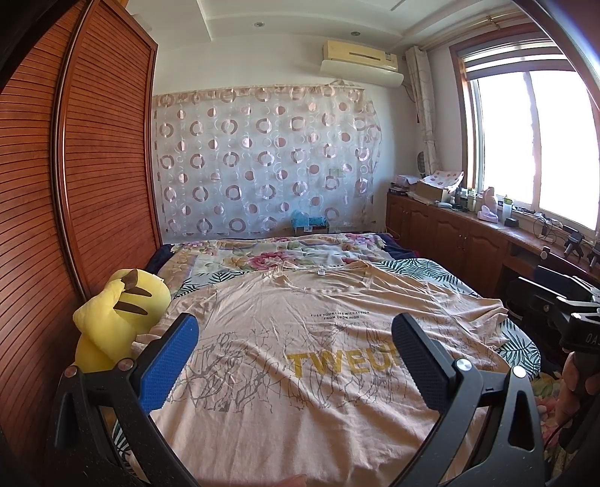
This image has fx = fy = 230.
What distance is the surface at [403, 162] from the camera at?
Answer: About 2161 millimetres.
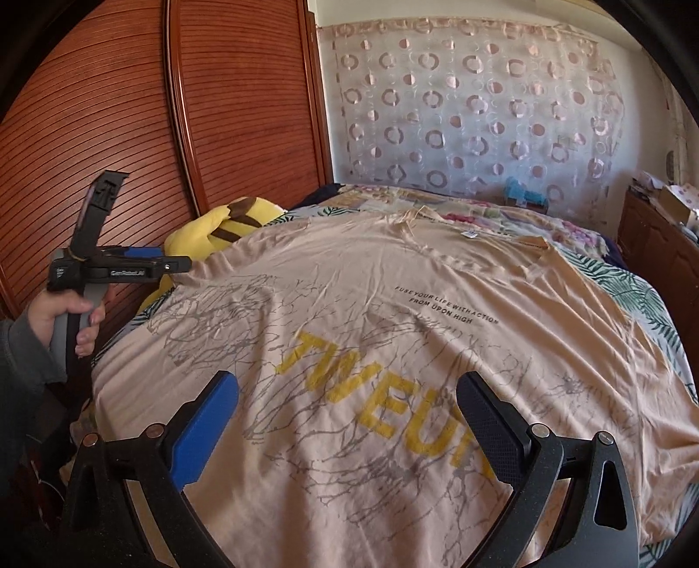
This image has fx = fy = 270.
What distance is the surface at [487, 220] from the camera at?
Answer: About 1050 millimetres.
